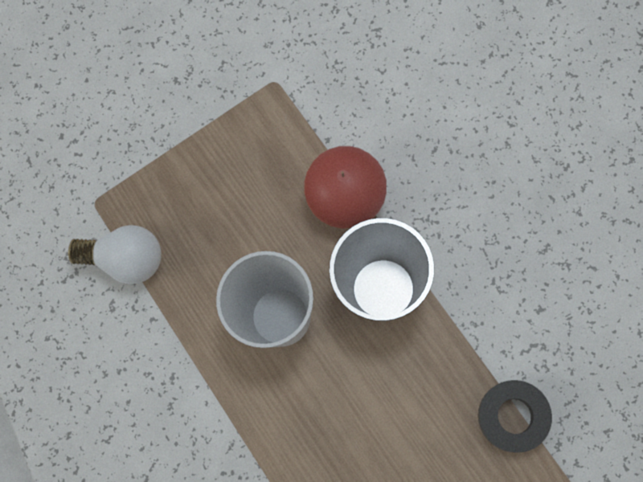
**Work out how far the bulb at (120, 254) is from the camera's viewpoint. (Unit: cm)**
82.7 cm

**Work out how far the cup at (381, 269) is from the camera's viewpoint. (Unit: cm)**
85.5 cm

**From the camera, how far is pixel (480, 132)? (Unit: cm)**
88.6 cm

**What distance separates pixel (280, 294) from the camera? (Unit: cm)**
85.8 cm

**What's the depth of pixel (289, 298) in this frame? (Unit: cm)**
85.7 cm

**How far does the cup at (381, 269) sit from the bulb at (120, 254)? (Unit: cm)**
25.0 cm

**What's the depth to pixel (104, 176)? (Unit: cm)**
90.9 cm

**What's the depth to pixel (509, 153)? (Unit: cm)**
87.8 cm

